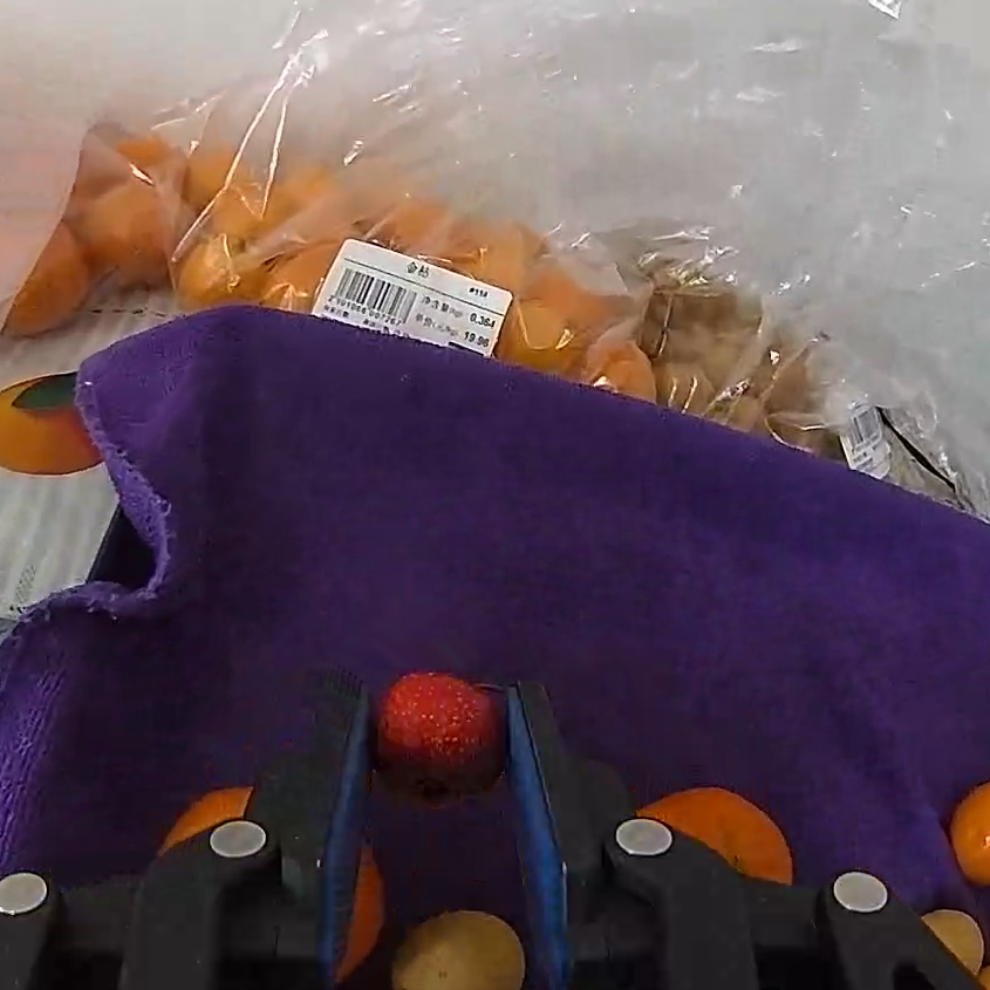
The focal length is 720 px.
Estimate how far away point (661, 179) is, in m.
0.242
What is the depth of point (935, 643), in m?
0.217
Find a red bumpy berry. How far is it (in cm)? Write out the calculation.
Location: (437, 725)
Edge pixels: (439, 673), (439, 796)
Apparent size = 796 − 673 = 123 px
Physical size ≈ 2.0 cm
Depth = focal length × physical size / apparent size = 720 × 2.0 / 123 = 11.7 cm
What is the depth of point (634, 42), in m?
0.203
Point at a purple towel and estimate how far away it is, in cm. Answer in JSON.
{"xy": [566, 526], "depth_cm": 19.9}
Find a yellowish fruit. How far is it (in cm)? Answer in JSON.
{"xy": [457, 968], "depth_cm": 11.0}
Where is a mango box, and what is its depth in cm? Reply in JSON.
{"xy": [27, 456], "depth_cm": 18.0}
